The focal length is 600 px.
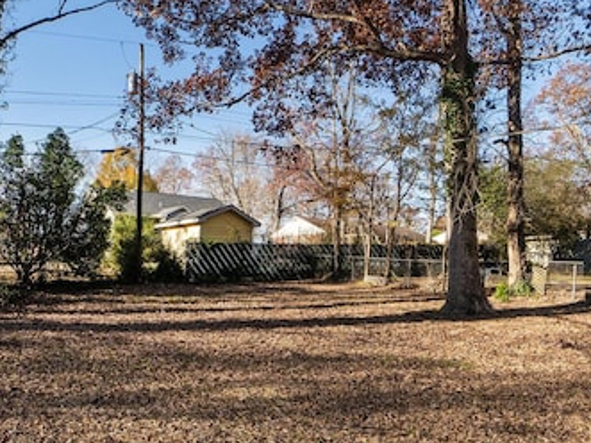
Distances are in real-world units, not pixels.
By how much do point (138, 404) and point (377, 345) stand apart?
414 centimetres

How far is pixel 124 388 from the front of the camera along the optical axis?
17.1 ft

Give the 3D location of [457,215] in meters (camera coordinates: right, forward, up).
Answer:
(2.61, 10.28, 0.08)

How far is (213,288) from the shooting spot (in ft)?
54.9

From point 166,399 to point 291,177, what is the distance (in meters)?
21.9

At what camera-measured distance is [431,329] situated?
954 centimetres

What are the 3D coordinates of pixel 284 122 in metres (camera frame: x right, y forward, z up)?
(-0.24, 11.71, 1.88)

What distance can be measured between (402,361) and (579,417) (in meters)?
2.25

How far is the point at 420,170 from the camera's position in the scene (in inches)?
703

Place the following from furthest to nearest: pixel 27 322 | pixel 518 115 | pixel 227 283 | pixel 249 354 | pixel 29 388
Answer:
pixel 227 283, pixel 518 115, pixel 27 322, pixel 249 354, pixel 29 388

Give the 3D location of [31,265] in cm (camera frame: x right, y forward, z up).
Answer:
(-612, 1334, -102)

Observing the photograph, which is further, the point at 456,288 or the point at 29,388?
the point at 456,288

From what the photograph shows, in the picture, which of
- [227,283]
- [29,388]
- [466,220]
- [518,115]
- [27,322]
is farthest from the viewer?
[227,283]

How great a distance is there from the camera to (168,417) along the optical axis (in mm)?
4436

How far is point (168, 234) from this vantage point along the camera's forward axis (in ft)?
101

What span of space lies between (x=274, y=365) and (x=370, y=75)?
24.7 ft

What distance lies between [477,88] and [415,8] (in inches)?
71.5

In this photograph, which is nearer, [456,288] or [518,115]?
[456,288]

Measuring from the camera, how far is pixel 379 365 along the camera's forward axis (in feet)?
22.5

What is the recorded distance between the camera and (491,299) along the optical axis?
46.1ft

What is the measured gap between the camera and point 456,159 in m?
10.1

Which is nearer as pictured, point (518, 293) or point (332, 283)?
point (518, 293)

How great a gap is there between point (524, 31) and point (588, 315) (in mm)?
4700
